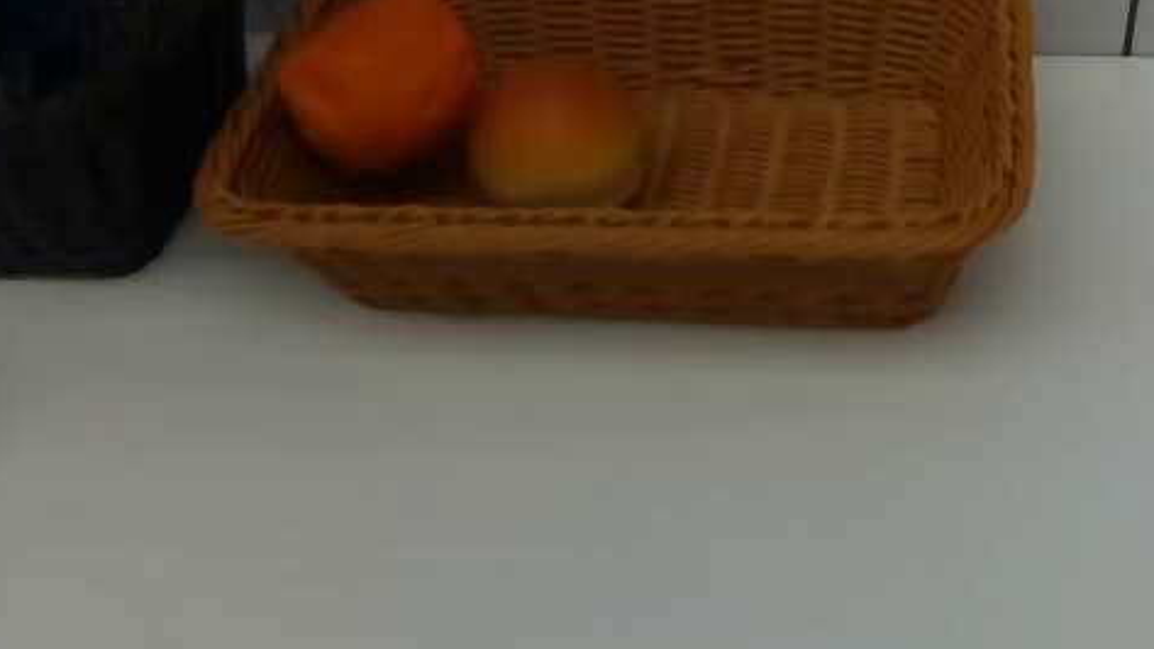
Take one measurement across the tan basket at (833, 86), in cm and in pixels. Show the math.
Actual size ~ 30.0 cm
Edge pixels: (223, 130), (1033, 130)
Apparent size = 1033 - 223 = 810 px
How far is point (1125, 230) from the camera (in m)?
0.60
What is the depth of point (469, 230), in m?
0.51
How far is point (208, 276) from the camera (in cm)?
60.2
